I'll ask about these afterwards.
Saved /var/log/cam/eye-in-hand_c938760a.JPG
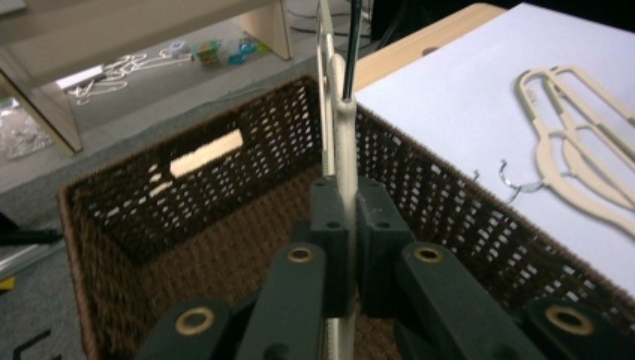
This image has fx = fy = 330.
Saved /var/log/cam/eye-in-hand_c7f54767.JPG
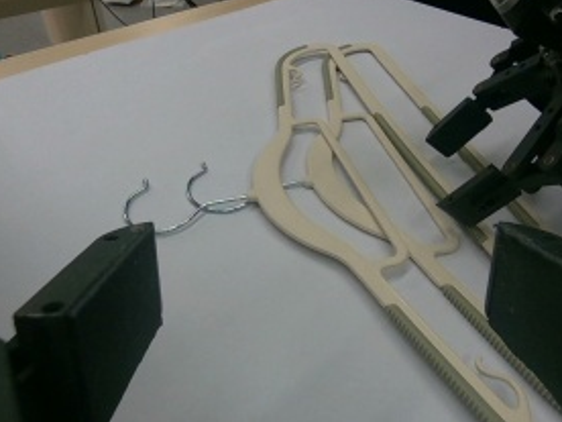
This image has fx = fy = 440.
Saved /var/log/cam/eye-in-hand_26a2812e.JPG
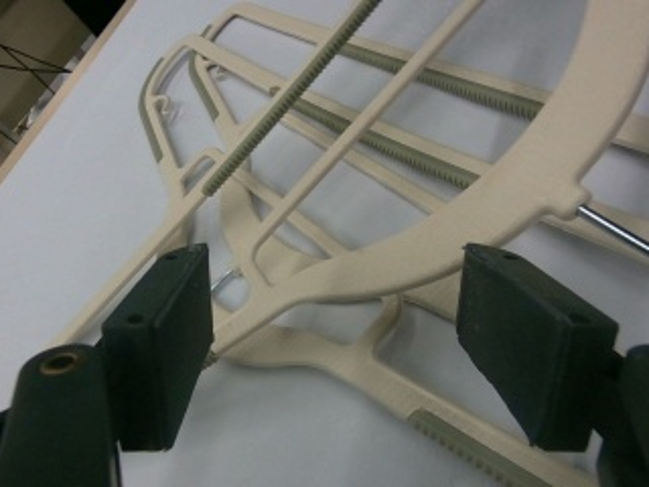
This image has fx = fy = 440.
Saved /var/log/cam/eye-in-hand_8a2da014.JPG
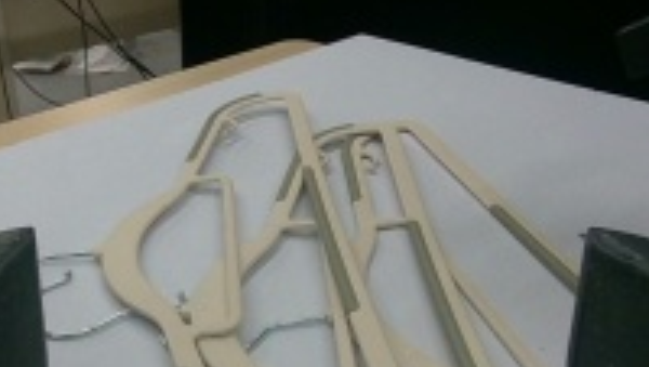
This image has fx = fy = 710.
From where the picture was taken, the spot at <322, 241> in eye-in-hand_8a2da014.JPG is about 1.3 ft away.
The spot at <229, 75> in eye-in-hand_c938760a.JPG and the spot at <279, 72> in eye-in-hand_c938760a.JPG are 0.9 ft apart.
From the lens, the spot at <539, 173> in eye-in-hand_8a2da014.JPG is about 1.5 ft away.
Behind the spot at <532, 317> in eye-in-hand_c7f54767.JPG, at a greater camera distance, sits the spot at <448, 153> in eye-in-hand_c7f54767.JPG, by 0.8 ft.
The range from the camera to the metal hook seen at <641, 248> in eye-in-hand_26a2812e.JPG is 0.4 ft.
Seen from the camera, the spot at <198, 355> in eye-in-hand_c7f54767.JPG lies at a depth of 0.7 ft.
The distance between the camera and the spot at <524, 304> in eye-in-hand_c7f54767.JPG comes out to 0.3 ft.
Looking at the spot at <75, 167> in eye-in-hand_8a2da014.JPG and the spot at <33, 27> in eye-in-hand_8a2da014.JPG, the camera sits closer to the spot at <75, 167> in eye-in-hand_8a2da014.JPG.
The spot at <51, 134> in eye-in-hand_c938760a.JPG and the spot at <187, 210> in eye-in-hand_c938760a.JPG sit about 4.5 ft from each other.
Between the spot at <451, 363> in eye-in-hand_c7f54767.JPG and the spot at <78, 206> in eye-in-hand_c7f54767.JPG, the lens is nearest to the spot at <451, 363> in eye-in-hand_c7f54767.JPG.
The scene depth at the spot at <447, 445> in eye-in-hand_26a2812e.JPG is 0.4 ft.
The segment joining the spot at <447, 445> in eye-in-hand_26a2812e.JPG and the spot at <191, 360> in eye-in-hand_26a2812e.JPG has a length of 0.3 ft.
